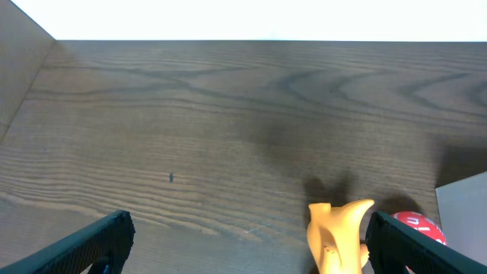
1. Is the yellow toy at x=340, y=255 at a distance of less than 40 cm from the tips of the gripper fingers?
Yes
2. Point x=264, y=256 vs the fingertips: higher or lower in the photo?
Lower
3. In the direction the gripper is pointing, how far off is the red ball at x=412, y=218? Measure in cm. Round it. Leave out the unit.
14
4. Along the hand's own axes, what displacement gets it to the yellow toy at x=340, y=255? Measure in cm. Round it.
right: 10 / down: 16 / forward: 11
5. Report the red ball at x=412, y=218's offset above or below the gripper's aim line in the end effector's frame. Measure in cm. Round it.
down: 13
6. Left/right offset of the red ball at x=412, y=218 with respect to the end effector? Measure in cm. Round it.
right: 19
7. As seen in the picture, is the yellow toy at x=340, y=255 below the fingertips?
Yes
